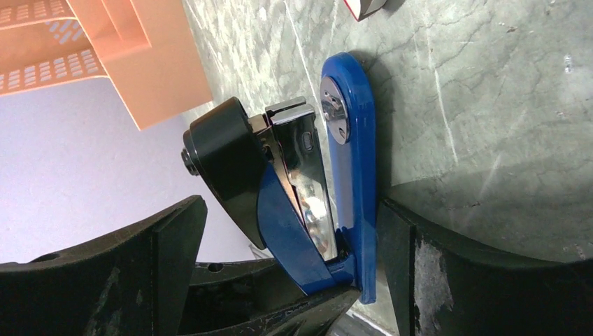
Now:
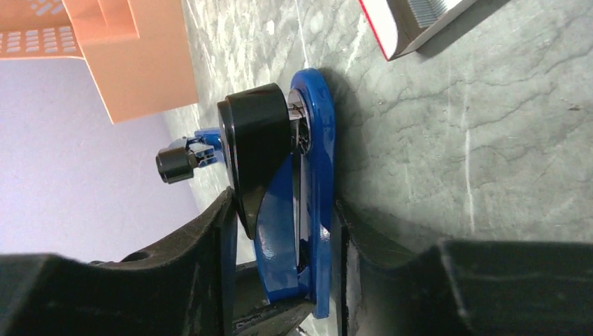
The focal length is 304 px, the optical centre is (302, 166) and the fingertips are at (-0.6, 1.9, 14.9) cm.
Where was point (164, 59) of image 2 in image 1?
[176, 63]
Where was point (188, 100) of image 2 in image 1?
[203, 99]
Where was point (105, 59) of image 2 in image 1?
[125, 72]
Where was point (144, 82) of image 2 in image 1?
[162, 88]
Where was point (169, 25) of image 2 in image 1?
[176, 30]
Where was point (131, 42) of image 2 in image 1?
[145, 52]
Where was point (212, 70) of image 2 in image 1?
[220, 65]
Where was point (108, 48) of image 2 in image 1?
[126, 61]
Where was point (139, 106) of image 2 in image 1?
[161, 111]
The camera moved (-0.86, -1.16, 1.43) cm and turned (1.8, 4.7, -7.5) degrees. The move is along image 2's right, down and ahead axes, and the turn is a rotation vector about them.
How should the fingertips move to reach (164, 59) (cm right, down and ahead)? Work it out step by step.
Same point in image 1: (176, 63)
Lens distortion: small
Corrected for the turn = (176, 63) rotated by (-1.8, -4.7, 7.5) degrees = (162, 52)
Disparity in y = 52 - 59 = -7 px, too small to triangulate
Depth ≈ 29.3 cm
Right of the camera = (x - centre x) · depth / focal length = (164 - 302) · 29.3 / 304 = -13.3 cm
Down from the camera = (y - centre y) · depth / focal length = (59 - 166) · 29.3 / 304 = -10.3 cm
From the fingertips = (right, down, depth) - fingertips = (-13.3, -10.3, 29.3) - (-0.6, 1.9, 14.9) = (-12.7, -12.2, 14.4) cm
Would the fingertips close on that exact spot? no
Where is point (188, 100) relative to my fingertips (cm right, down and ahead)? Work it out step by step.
Same point in image 1: (203, 99)
Lens distortion: small
Corrected for the turn = (203, 99) rotated by (-1.8, -4.7, 7.5) degrees = (185, 93)
Disparity in y = 93 - 100 = -7 px, too small to triangulate
Depth ≈ 33.5 cm
Right of the camera = (x - centre x) · depth / focal length = (188 - 302) · 33.5 / 304 = -12.6 cm
Down from the camera = (y - centre y) · depth / focal length = (100 - 166) · 33.5 / 304 = -7.3 cm
From the fingertips = (right, down, depth) - fingertips = (-12.6, -7.3, 33.5) - (-0.6, 1.9, 14.9) = (-12.0, -9.2, 18.6) cm
Would the fingertips close on that exact spot? no
